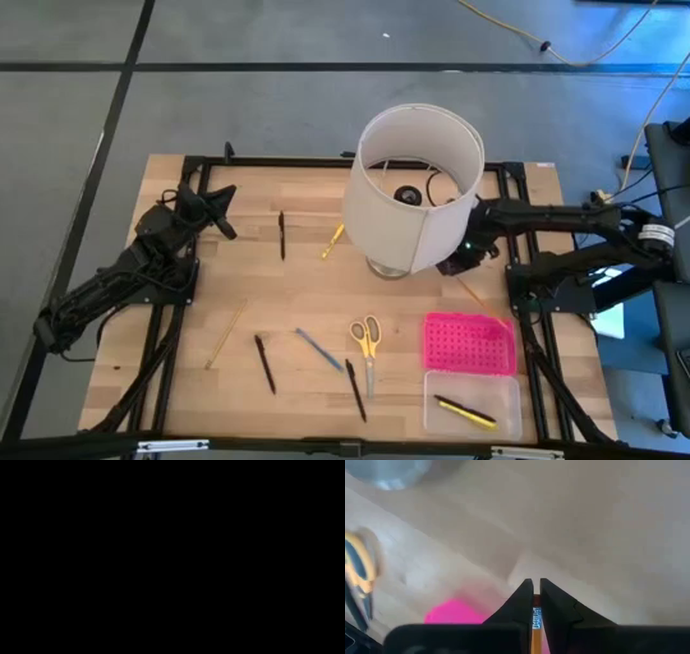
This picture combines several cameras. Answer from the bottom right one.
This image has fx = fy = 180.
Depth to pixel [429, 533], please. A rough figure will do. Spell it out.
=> Seventeen centimetres.
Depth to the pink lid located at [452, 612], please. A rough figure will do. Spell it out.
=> Twenty centimetres.
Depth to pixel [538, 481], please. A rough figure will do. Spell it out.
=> Twelve centimetres.
